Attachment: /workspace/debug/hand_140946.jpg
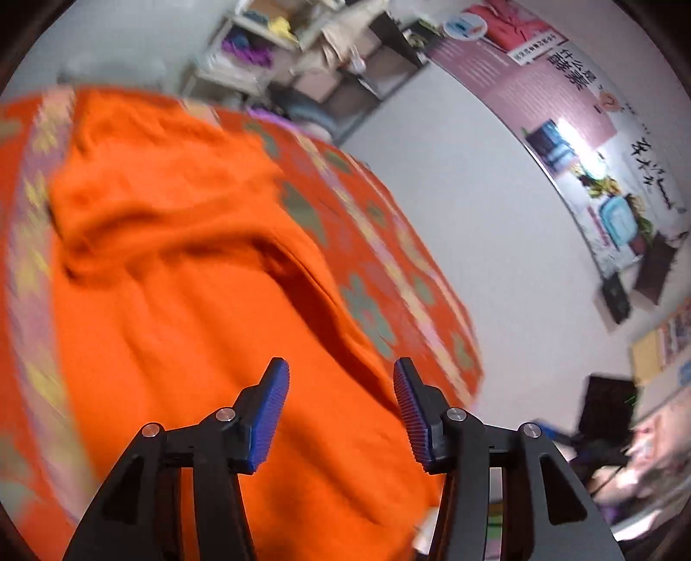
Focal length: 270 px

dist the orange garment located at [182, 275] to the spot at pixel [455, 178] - 48 inches
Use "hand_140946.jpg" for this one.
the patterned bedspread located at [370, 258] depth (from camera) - 16 inches
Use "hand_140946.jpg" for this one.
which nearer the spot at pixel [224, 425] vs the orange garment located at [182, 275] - The spot at pixel [224, 425]
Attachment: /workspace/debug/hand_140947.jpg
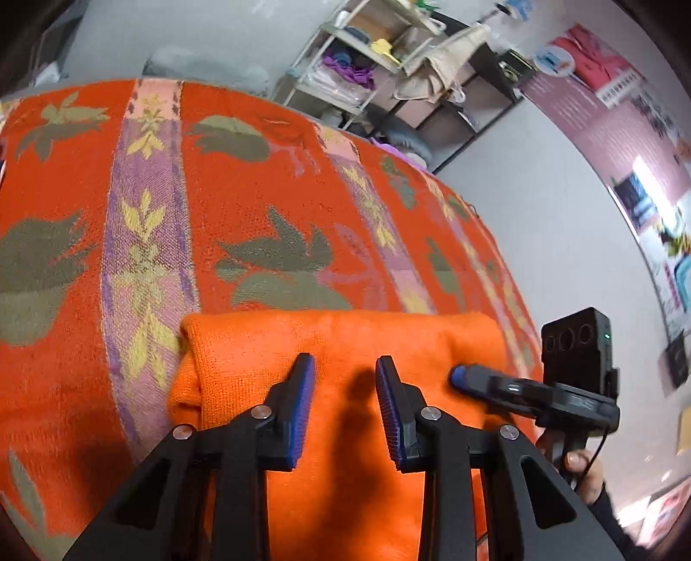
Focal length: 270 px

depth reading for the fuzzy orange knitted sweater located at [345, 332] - 6 inches
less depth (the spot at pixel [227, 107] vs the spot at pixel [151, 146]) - The spot at pixel [151, 146]
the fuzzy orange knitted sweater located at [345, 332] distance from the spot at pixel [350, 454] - 3 inches
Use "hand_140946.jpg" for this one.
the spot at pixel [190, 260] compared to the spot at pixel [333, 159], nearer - The spot at pixel [190, 260]
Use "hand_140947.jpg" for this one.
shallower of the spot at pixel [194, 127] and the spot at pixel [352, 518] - The spot at pixel [352, 518]
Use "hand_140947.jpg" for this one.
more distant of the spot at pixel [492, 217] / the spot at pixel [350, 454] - The spot at pixel [492, 217]
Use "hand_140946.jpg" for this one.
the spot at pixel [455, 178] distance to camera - 42 inches
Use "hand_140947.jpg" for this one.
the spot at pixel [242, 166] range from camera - 8 inches
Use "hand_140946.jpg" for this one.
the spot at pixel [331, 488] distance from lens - 7 inches
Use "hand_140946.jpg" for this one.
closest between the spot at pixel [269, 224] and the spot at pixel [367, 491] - The spot at pixel [367, 491]
